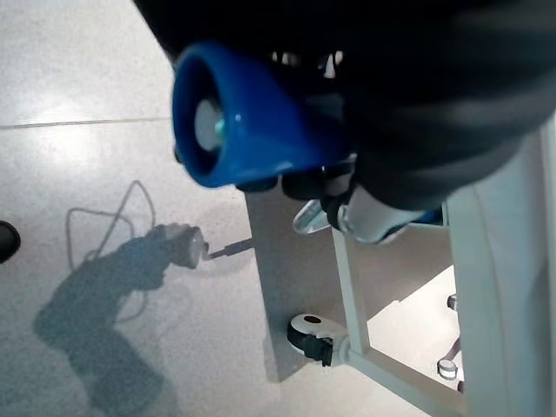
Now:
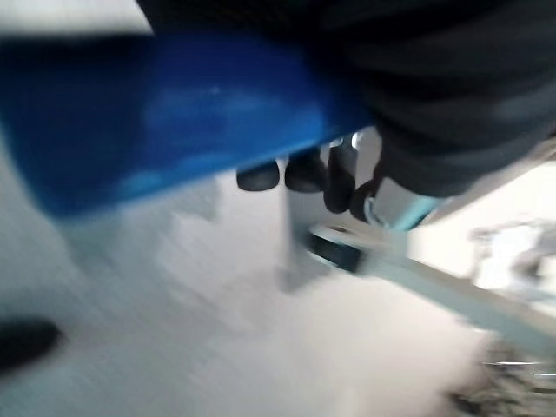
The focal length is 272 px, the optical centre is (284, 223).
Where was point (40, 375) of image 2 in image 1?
out of view
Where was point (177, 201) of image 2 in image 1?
[182, 328]
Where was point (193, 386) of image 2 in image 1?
out of view
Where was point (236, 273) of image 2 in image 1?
[226, 378]
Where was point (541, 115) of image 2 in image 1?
on the gripper
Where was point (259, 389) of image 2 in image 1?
out of view
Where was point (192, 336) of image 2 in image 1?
out of view
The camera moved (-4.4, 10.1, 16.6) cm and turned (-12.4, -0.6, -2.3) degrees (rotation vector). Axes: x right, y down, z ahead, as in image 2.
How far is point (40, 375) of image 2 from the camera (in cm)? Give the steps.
Same point in image 1: out of view, so can't triangulate
Estimated depth ≈ 32.2 cm
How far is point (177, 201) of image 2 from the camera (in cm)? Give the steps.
Same point in image 1: (182, 328)
Lens distortion: small
With the camera's turn undone = (182, 328) rotated by (12.4, 0.6, 2.3) degrees = (188, 261)
Parallax in y = 261 - 201 = 60 px
Pixels from centre = 261 - 223 = 38 px
Depth = (focal length * move down - pixels from centre * move ahead) / parallax = (272 * 10.1 - 38 * 16.6) / 60 = (2747.2 - 630.8) / 60 = 2116.4 / 60 = 35.3 cm
